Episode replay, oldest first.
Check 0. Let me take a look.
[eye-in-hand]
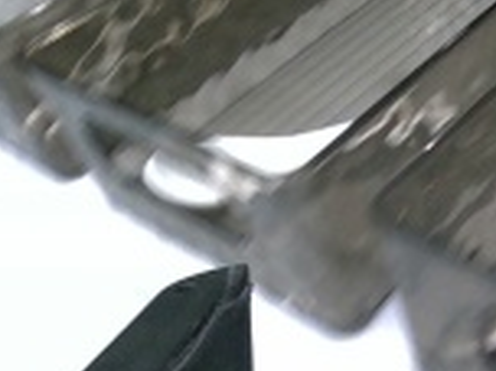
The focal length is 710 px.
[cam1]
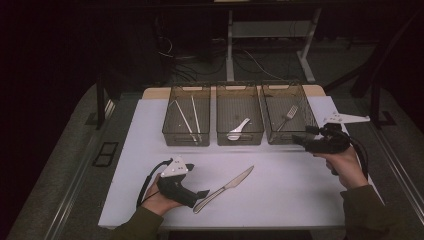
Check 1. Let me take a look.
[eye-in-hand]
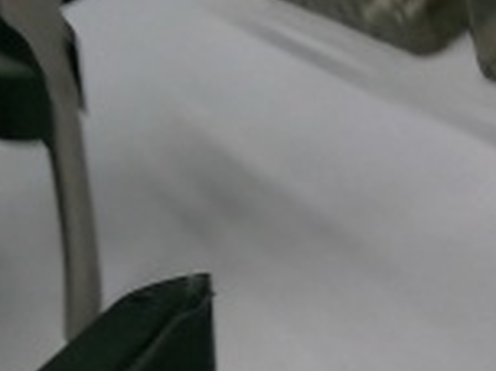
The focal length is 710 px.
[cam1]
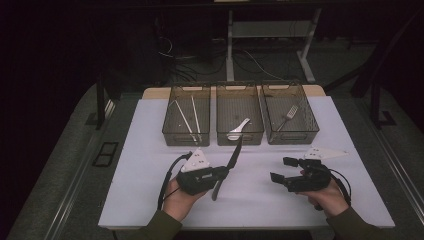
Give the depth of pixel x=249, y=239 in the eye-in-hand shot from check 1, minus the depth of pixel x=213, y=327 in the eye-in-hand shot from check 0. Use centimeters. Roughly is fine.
20cm.
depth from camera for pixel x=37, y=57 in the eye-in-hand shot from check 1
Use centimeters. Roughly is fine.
19cm.
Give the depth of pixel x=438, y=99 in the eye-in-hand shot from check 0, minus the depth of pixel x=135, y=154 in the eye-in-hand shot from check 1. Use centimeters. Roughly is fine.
-13cm.
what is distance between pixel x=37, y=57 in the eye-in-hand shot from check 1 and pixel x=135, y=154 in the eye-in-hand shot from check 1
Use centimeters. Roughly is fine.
17cm.
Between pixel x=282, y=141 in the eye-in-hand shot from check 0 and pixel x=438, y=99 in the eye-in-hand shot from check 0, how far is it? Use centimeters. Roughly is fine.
11cm.
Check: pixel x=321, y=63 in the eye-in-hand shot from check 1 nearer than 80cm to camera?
Yes.
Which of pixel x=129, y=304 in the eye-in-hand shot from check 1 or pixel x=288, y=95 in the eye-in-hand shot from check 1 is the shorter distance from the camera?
Pixel x=129, y=304 in the eye-in-hand shot from check 1.
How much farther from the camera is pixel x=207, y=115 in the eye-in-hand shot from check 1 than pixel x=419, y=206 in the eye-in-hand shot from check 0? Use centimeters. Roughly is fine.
17cm.
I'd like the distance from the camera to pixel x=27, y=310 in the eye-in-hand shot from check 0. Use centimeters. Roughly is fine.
31cm.
